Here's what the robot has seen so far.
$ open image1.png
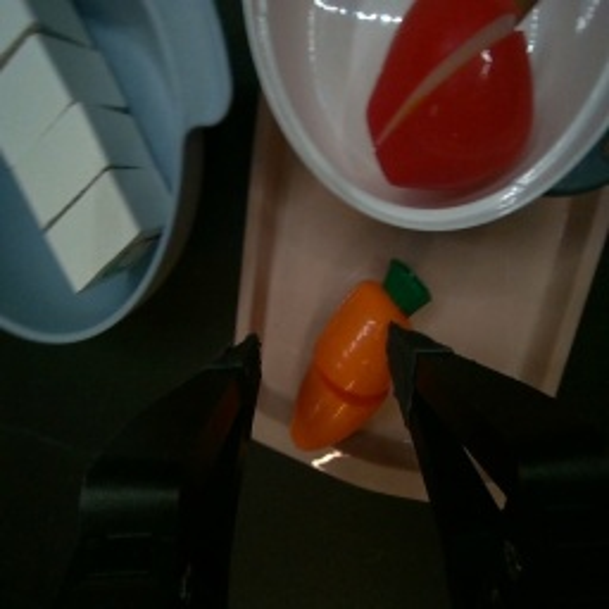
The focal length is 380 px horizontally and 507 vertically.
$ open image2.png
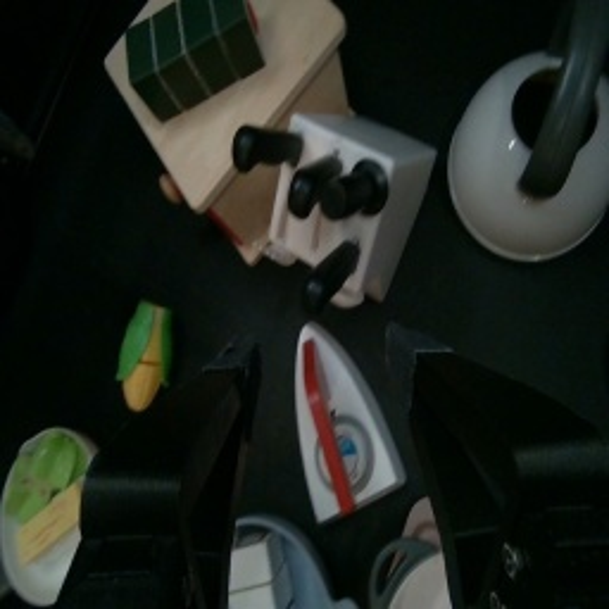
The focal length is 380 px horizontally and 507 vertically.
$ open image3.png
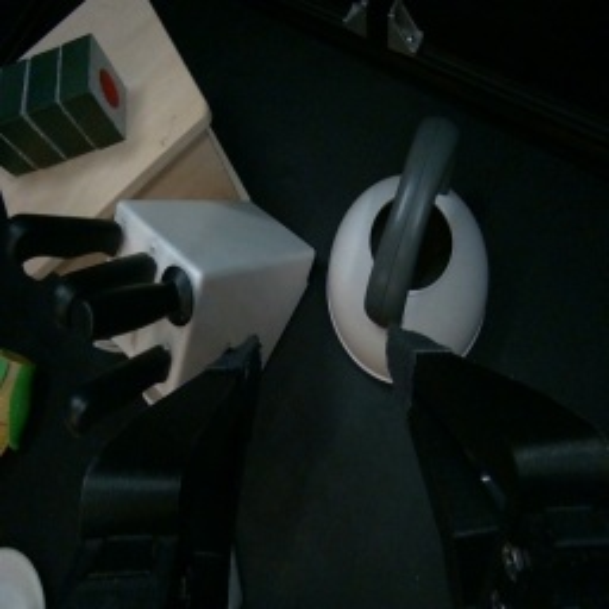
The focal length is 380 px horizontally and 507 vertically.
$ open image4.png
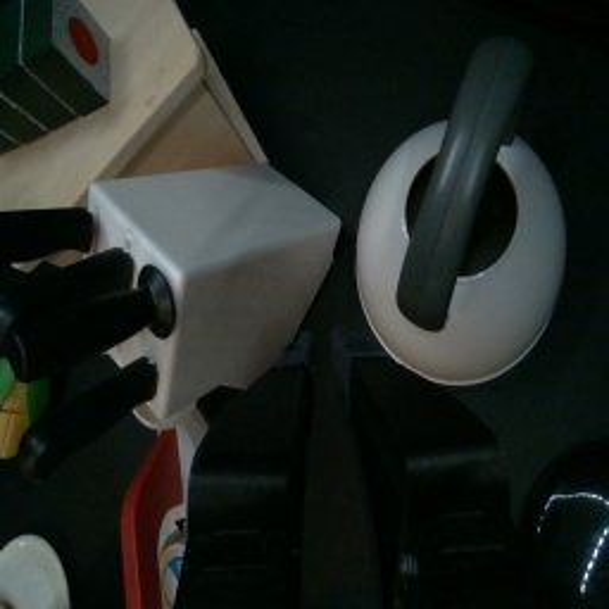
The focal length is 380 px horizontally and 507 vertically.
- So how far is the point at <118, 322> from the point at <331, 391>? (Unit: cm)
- Somewhere around 15.6 centimeters.
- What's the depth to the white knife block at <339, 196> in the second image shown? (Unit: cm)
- Maybe 17.0 centimeters.
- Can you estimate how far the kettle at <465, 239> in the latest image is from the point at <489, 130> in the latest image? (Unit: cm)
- 3.1 centimeters or so.
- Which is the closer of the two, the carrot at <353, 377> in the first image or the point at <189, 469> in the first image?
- the point at <189, 469> in the first image
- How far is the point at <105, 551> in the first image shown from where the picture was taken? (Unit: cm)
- About 6.9 centimeters.
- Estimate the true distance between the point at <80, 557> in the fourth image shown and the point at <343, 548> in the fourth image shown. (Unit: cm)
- I get 22.0 centimeters.
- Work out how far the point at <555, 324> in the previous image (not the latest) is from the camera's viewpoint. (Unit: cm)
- 28.3 centimeters, roughly.
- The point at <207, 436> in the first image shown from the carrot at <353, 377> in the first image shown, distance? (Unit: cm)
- My estimate is 8.8 centimeters.
